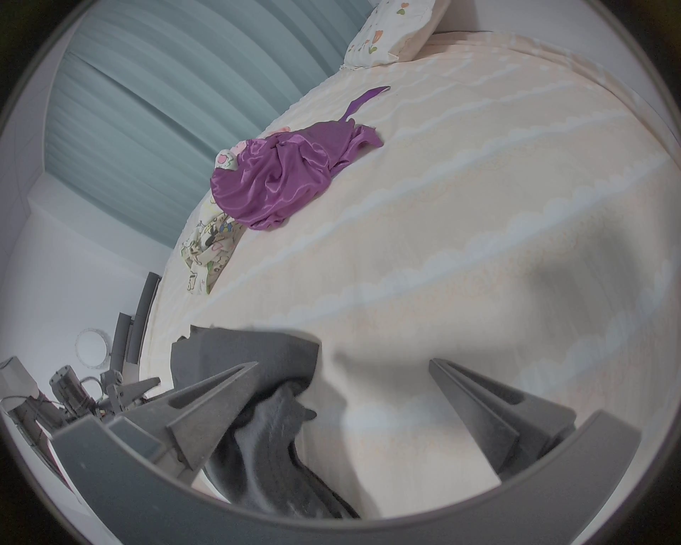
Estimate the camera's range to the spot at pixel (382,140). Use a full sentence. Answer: The camera is separated from the spot at pixel (382,140) by 7.2 inches.
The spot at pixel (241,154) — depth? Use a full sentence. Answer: Relative to the camera, the spot at pixel (241,154) sits at a depth of 10.2 inches.
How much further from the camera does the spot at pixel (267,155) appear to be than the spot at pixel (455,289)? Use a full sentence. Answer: The range offset of the spot at pixel (267,155) beyond the spot at pixel (455,289) is 4.4 inches.
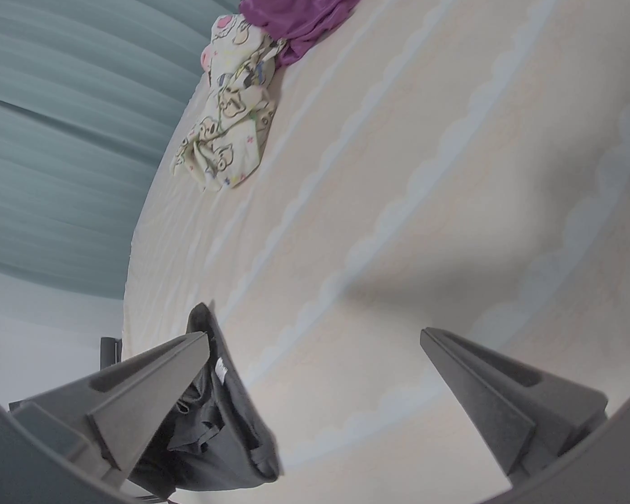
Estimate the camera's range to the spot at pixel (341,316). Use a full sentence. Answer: The camera is separated from the spot at pixel (341,316) by 5.7 inches.
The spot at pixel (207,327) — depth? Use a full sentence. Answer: Relative to the camera, the spot at pixel (207,327) sits at a depth of 10.2 inches.
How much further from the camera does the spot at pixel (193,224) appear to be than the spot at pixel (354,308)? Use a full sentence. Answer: The range offset of the spot at pixel (193,224) beyond the spot at pixel (354,308) is 9.3 inches.
